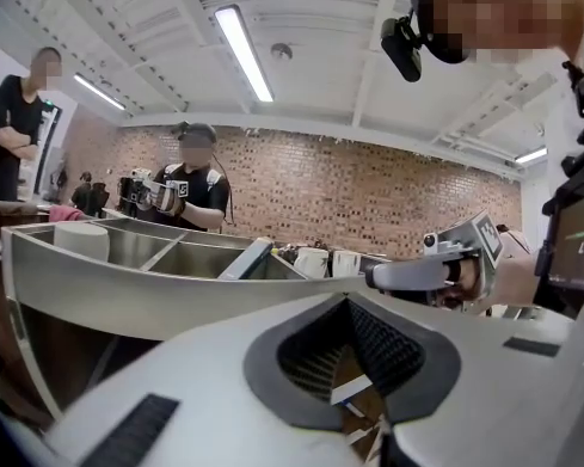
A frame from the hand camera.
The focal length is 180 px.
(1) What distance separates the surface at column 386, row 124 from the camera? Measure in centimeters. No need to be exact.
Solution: about 219 centimeters
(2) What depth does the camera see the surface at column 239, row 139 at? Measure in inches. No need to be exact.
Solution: about 105 inches
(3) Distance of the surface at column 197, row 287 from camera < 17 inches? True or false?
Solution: true
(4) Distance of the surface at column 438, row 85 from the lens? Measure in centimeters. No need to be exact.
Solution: about 114 centimeters
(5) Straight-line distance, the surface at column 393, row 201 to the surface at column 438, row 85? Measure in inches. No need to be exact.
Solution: about 64 inches
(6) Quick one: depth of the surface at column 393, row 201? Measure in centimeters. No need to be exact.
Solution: about 224 centimeters
